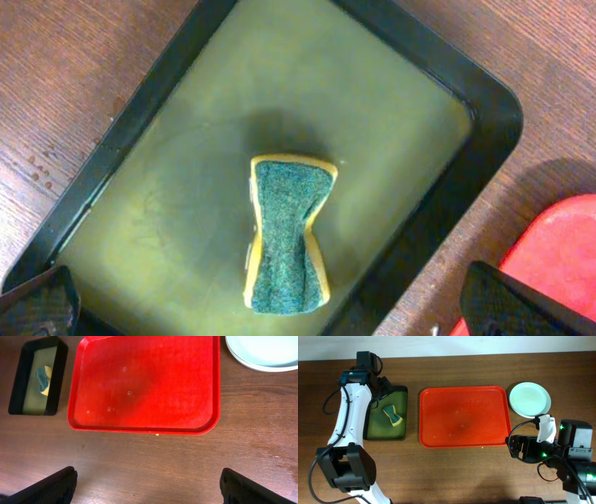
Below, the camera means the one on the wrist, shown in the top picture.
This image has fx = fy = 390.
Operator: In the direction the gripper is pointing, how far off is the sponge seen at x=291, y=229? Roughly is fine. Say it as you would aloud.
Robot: eleven centimetres
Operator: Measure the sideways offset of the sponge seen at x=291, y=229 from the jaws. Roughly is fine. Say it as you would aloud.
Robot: right: one centimetre
